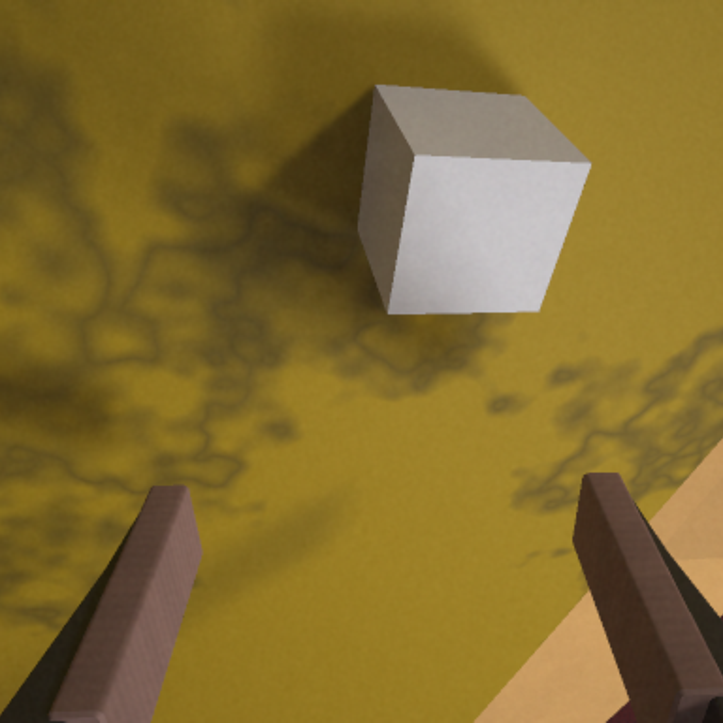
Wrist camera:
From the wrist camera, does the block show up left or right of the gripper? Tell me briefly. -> Should be right.
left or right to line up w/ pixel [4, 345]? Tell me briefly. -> That's left.
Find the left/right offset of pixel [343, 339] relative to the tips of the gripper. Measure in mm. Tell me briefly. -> My estimate is 8 millimetres to the left.
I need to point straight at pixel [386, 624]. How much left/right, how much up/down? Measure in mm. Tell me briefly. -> Go 0 millimetres to the left and 92 millimetres down.
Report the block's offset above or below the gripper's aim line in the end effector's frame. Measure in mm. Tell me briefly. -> Nudge it 59 millimetres up.
